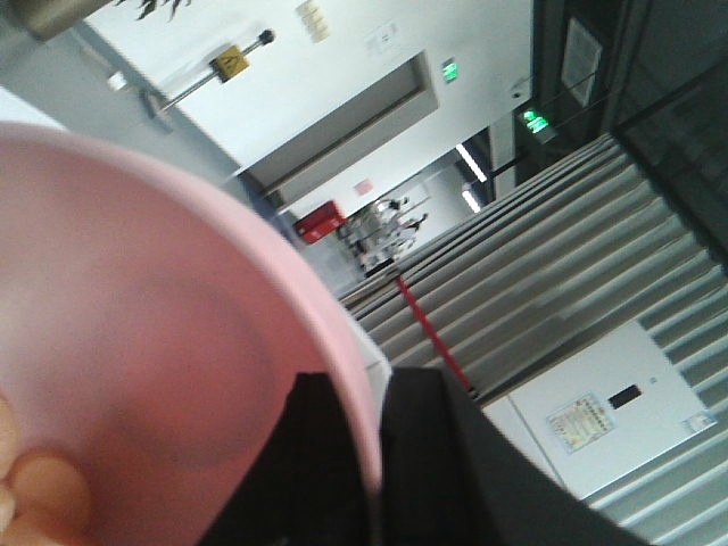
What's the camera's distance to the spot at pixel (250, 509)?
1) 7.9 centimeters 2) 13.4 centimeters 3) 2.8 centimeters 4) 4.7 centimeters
1

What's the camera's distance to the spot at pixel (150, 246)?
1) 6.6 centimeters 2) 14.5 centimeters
2

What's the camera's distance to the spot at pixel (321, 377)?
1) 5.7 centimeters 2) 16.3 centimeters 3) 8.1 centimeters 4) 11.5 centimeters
4

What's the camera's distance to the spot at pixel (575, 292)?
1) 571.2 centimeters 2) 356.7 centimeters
2

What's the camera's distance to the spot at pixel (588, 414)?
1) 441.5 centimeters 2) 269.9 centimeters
2

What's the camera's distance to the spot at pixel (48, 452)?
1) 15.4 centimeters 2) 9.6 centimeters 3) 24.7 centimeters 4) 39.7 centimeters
1

